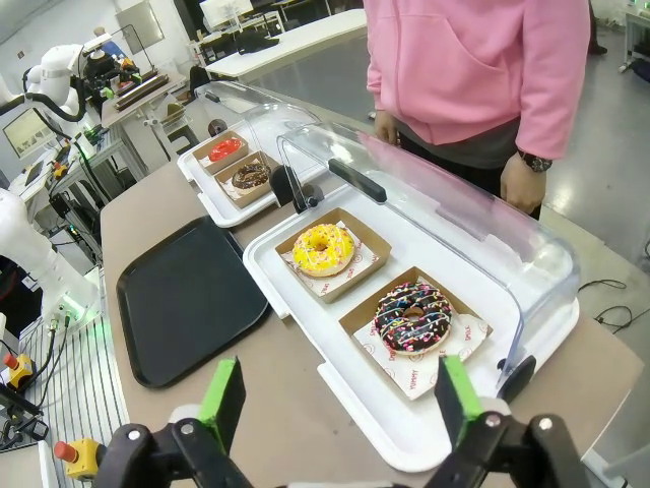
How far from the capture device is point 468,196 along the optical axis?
34.8cm

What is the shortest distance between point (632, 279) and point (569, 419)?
135.2 cm

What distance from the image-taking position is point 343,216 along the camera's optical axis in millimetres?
602

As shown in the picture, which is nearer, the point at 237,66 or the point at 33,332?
the point at 33,332

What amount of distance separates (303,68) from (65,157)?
7.893 feet

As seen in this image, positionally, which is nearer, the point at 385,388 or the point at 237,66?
the point at 385,388

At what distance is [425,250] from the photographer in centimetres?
53.2

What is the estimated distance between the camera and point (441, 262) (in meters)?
0.51

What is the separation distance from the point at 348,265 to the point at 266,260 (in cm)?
14.2

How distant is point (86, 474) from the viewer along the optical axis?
19.37 inches

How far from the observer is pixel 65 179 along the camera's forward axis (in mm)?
1545

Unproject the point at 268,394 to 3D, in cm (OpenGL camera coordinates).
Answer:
(-7.3, -18.3, -44.3)

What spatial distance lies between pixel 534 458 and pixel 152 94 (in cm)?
219.6

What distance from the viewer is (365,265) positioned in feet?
1.77

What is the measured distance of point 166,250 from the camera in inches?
28.66

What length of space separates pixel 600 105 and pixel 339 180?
270.5 centimetres

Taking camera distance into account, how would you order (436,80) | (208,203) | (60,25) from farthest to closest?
(60,25), (208,203), (436,80)

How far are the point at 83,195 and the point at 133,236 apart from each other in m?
1.85

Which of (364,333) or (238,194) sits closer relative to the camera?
(364,333)

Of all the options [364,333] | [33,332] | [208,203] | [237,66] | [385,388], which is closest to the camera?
[385,388]

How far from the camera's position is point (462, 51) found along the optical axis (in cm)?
47.7

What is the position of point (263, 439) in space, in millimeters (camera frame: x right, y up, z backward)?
(-75, -227, -401)

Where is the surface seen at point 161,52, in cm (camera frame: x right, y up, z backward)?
(-231.0, 282.5, -428.3)
